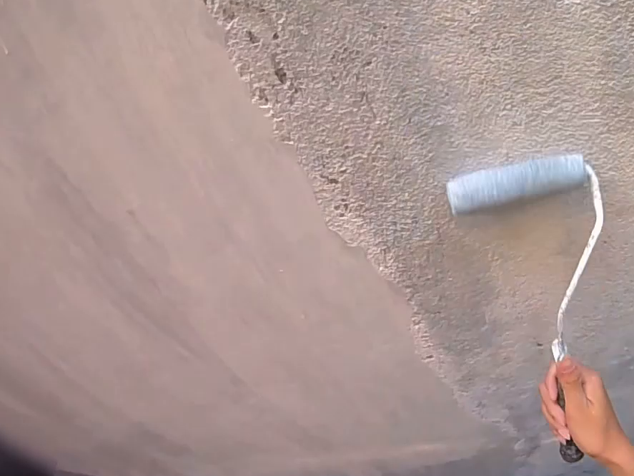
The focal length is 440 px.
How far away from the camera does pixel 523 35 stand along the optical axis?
0.862 feet

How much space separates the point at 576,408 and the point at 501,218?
19.4cm

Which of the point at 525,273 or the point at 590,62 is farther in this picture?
the point at 525,273

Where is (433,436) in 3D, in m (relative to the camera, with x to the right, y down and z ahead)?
(0.188, 0.334, 0.671)

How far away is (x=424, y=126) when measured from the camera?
0.317 m

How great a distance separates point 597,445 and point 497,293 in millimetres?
193

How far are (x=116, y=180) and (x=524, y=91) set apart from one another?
12.85 inches

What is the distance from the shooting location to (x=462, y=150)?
0.330 meters

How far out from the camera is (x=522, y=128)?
1.026 ft

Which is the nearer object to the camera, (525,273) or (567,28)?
(567,28)

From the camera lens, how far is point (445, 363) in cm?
52.3

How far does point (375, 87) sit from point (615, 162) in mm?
222

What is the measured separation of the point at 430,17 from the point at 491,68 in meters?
0.059

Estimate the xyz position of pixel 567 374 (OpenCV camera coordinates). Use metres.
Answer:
(0.223, 0.121, 0.338)

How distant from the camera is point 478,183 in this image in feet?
1.052

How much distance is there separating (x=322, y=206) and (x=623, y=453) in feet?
1.201

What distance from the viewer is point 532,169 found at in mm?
310

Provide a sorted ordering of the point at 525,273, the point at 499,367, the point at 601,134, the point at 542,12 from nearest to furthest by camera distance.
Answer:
the point at 542,12 < the point at 601,134 < the point at 525,273 < the point at 499,367

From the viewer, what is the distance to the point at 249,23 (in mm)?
268

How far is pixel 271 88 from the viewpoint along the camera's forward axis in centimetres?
30.0

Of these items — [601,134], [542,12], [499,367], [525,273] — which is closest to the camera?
[542,12]

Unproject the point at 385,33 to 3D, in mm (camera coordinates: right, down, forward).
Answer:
(37, -137, 272)
